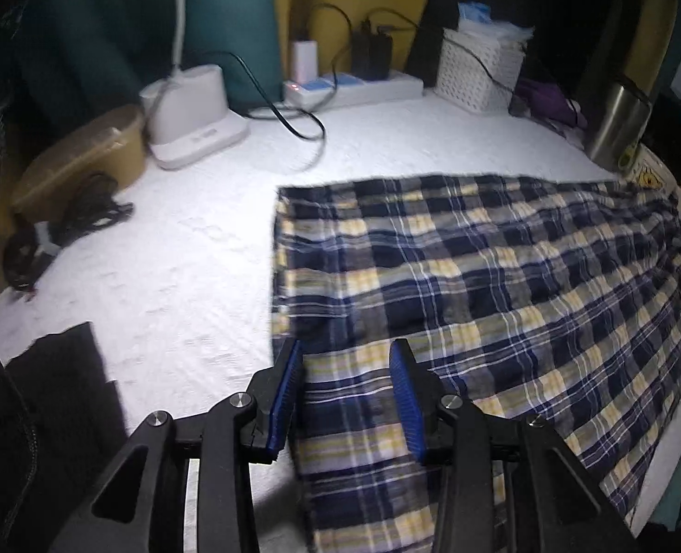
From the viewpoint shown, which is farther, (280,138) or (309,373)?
(280,138)

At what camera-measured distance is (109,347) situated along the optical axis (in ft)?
0.413

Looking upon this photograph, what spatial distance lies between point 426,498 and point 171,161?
0.308 metres

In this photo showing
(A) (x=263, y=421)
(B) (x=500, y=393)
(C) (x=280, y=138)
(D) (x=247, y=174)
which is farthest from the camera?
(C) (x=280, y=138)

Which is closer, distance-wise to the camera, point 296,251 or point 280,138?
point 296,251

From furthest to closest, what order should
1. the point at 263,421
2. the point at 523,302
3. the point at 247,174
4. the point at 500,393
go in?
the point at 247,174, the point at 523,302, the point at 500,393, the point at 263,421

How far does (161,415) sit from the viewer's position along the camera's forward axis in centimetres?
6.7

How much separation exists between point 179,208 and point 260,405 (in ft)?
0.587

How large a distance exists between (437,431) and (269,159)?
0.782ft

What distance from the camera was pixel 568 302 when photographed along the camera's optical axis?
14.5 cm

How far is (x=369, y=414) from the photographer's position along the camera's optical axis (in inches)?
4.50

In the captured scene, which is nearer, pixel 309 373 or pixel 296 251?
pixel 309 373

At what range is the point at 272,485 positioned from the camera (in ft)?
0.328

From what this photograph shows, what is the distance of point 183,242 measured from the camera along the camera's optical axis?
0.174m

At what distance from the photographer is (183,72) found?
0.692ft

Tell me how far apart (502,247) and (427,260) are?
0.056 meters

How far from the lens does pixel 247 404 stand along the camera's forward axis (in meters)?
0.076

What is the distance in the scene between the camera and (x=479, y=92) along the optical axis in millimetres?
297

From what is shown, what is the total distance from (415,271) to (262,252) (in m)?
0.093

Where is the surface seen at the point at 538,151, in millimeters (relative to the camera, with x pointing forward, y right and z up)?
(286, 264, 168)

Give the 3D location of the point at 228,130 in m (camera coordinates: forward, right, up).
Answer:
(0.247, -0.114, 0.149)

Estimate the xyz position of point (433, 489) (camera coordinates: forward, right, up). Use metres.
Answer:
(0.090, 0.038, -0.090)

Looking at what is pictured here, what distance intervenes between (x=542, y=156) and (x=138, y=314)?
0.448 meters
